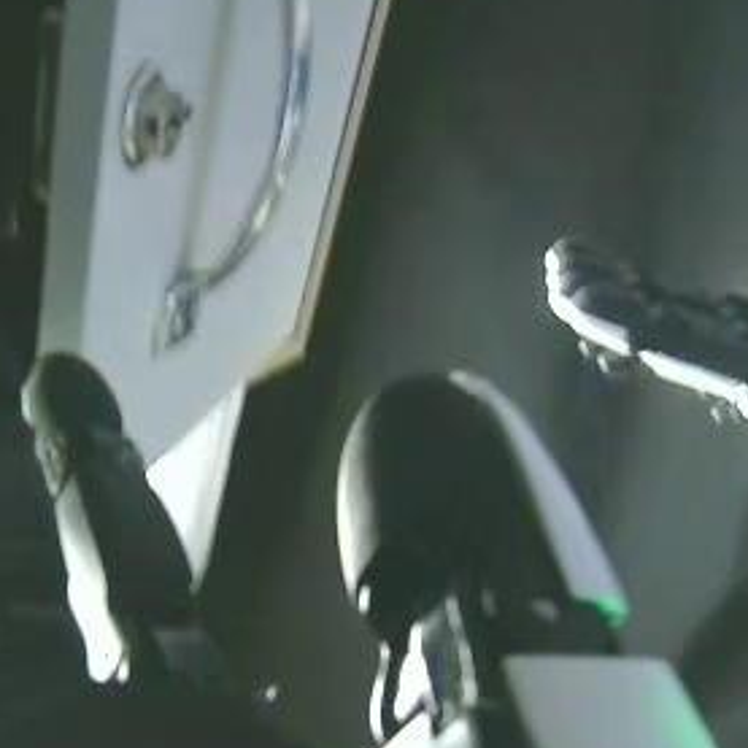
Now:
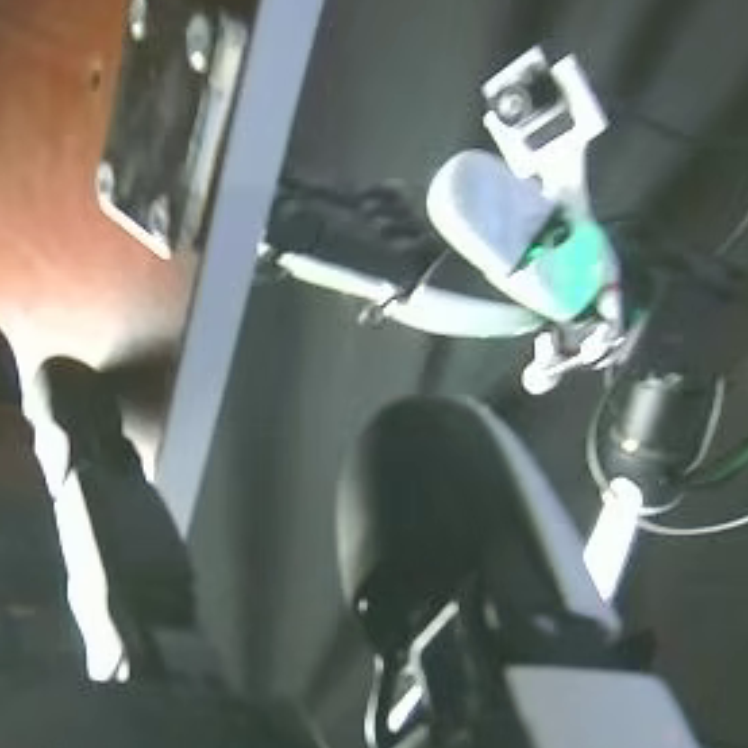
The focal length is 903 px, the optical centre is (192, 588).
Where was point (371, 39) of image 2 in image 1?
[733, 154]
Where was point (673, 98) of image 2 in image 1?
out of view
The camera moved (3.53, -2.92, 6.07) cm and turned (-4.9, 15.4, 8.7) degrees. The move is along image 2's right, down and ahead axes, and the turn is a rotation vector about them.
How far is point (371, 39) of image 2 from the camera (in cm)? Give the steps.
In image 1: (733, 154)
Lens distortion: too large to triangulate
Estimated depth ≈ 71.4 cm
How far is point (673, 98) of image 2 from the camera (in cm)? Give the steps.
In image 1: out of view, so can't triangulate
Estimated depth ≈ 72.3 cm
